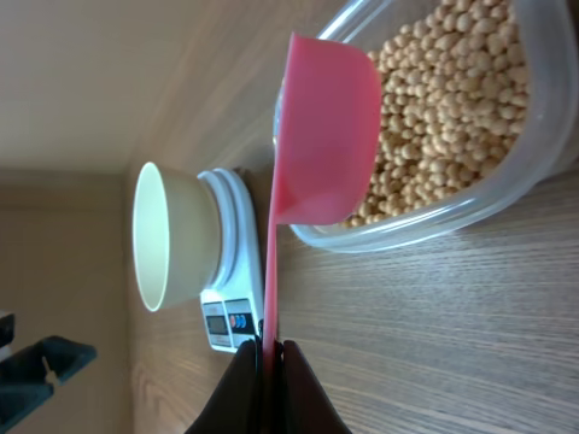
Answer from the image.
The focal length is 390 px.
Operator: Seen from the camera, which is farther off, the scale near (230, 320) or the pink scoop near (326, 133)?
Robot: scale
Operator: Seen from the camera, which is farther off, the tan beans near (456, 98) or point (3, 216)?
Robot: point (3, 216)
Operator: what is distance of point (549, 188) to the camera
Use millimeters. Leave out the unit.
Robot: 188
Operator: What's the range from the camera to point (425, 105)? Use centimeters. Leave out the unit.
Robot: 20.8
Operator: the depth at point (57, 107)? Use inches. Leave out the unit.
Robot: 29.8
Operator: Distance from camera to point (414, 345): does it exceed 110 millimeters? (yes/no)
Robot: yes
